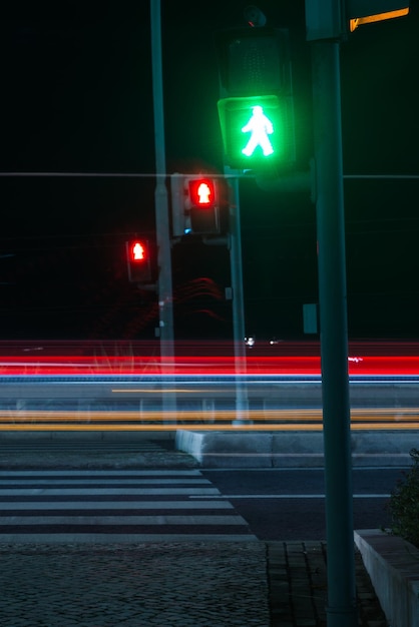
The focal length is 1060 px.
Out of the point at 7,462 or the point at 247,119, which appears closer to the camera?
the point at 247,119

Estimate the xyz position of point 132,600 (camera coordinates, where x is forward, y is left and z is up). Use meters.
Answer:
(7.14, 0.52, -1.93)

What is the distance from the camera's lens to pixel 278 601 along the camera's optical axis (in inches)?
283

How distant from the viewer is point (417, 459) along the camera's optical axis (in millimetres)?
7359

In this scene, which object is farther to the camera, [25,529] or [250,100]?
[25,529]

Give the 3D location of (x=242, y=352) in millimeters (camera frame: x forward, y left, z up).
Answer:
(24344, -747, -885)

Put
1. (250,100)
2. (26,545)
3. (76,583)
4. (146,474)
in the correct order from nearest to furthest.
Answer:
(250,100), (76,583), (26,545), (146,474)

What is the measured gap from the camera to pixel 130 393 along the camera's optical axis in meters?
28.7

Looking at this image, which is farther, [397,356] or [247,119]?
[397,356]

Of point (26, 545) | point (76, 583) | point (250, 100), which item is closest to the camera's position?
point (250, 100)

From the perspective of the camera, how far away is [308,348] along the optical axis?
41281mm

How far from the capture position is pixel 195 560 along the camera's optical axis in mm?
8703

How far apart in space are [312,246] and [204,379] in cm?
4439

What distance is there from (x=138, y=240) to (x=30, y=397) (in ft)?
19.7

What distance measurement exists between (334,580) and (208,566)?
2535mm

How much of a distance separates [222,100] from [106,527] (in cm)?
547

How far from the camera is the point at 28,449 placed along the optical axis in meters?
19.7

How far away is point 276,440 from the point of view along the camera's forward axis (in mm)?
16312

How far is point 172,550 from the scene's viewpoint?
9.23m

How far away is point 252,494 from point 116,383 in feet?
49.4

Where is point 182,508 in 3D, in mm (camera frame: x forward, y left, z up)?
(11898, 298, -2184)

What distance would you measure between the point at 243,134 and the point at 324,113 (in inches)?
30.4

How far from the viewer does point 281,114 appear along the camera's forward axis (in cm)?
654
